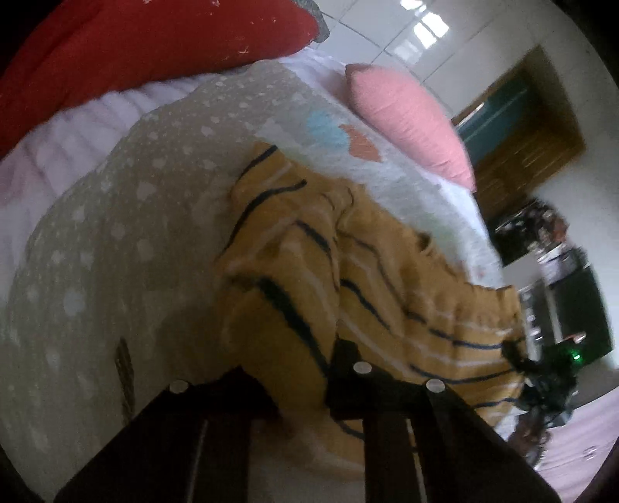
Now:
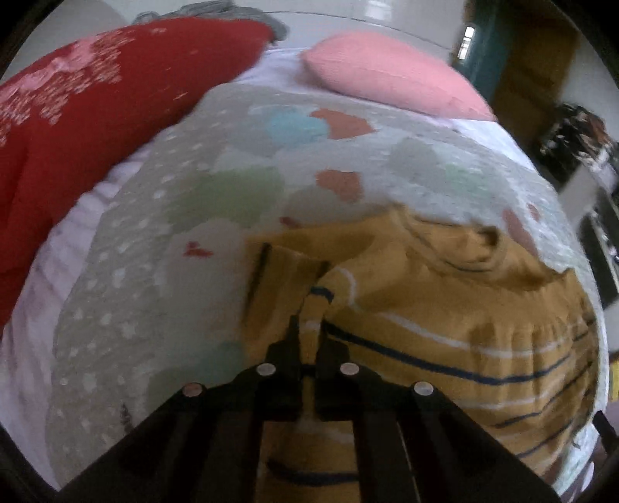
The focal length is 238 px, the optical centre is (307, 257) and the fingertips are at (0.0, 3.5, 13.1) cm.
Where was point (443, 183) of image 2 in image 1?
[421, 224]
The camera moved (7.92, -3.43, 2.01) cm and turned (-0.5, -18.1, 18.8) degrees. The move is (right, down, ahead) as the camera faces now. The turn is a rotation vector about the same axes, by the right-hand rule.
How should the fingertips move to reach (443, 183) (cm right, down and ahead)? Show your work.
In image 1: (421, 224)
Lens distortion: too large to triangulate
Depth by eye ≈ 26.8 cm
Right of the camera ≈ 18.1 cm
Down from the camera ≈ -10.0 cm
From the fingertips = (right, down, depth) - fingertips = (18.1, -10.0, 26.8) - (0.0, 3.5, 13.1) = (18.1, -13.5, 13.7) cm
Would closing now pinch that exact spot? no
